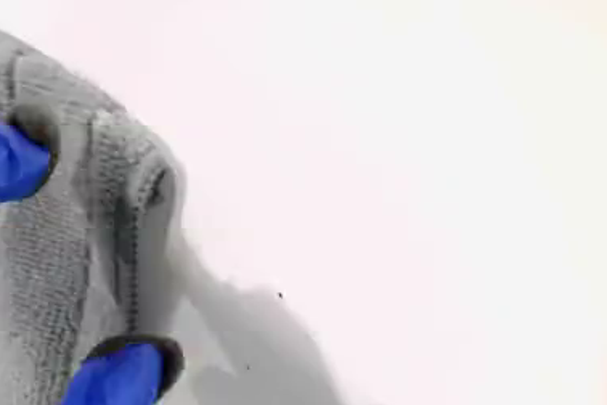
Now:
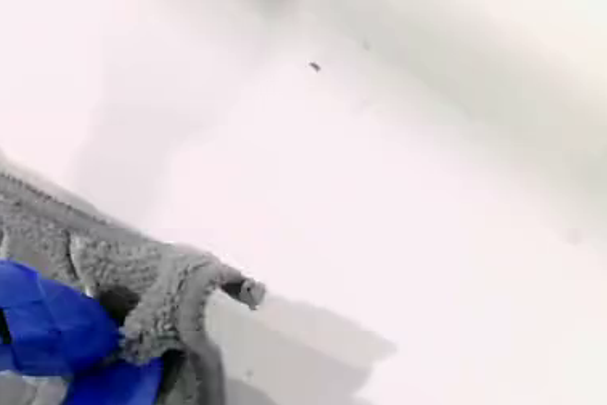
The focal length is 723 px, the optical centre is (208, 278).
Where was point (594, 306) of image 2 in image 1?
out of view
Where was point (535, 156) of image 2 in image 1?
out of view
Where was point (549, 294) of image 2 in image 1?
out of view
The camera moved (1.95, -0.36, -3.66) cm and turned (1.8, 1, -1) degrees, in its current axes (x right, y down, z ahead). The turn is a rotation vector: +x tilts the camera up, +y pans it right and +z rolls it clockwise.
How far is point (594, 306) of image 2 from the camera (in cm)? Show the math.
In image 1: out of view, so can't triangulate
Depth ≈ 13.3 cm
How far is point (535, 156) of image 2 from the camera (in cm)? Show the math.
In image 1: out of view, so can't triangulate
Depth ≈ 13.4 cm
